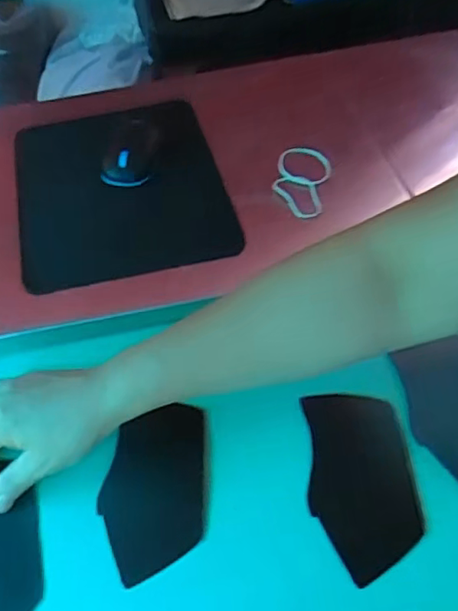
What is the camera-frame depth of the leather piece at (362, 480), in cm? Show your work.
Edges: (320, 394), (365, 587)
True size across the line of sight ≈ 14.3 cm
Size in the image = √((365 − 320)² + (587 − 394)²) = 198 px
Focal length ≈ 580 px
Depth = focal length × true size ÷ size in the image = 580 × 14.3 ÷ 198 = 41.9 cm
